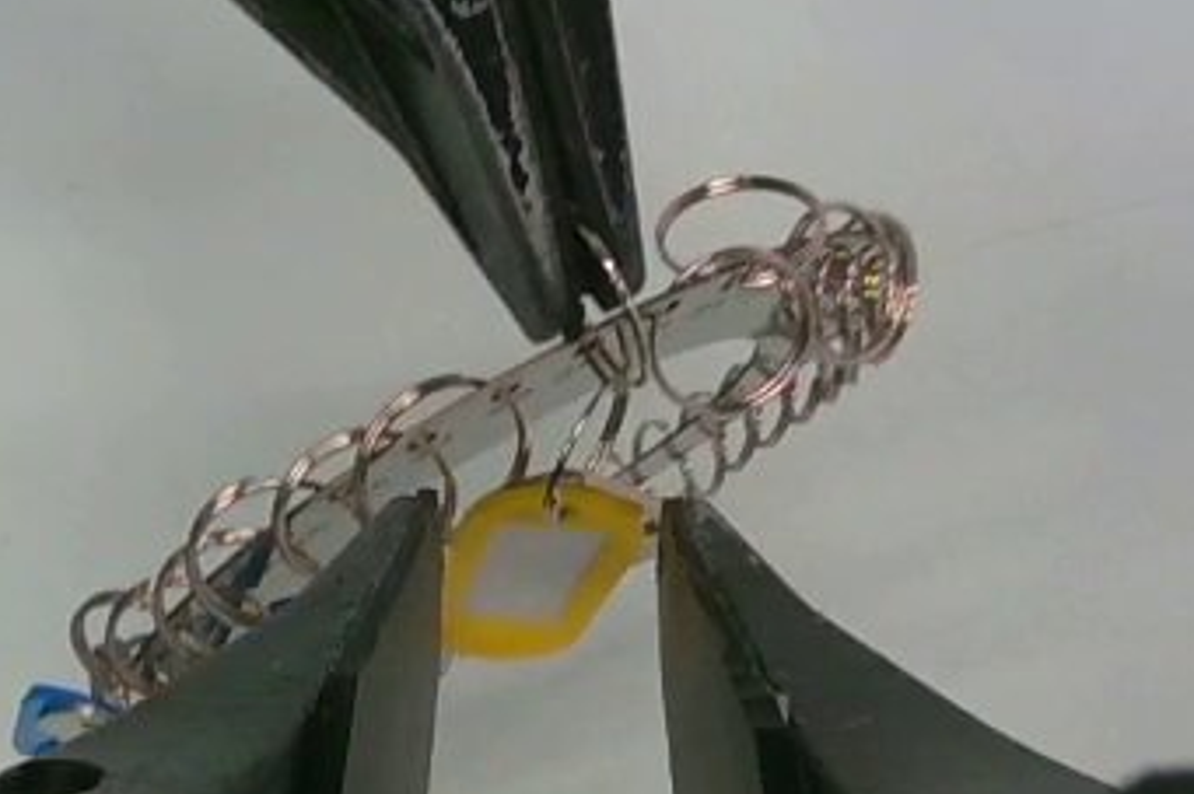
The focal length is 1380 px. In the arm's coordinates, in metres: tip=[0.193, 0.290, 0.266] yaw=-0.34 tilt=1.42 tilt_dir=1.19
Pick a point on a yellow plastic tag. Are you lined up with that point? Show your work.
Yellow plastic tag: pixel (537, 557)
Going straight down, the gripper lands at: (480, 621)
Error right in the picture: about 0.005 m
Error up in the picture: about 0.006 m
Picture right, in the arm's axes = (cos(yaw), sin(yaw)) = (cos(-0.34), sin(-0.34)) = (0.943, -0.333)
Picture up, in the arm's axes = (-sin(yaw), cos(yaw)) = (0.333, 0.943)
Move = error right * picture right + error up * picture up = 0.005 * (0.943, -0.333) + 0.006 * (0.333, 0.943) = (0.007, 0.004) m
Goal = tip + move = (0.193, 0.290) + (0.007, 0.004) = (0.200, 0.294) m
Length of the move = sqrt(0.007^2 + 0.004^2) = 0.008 m
Lined up (within 0.02 m)? 0.008 < 0.02, so yes
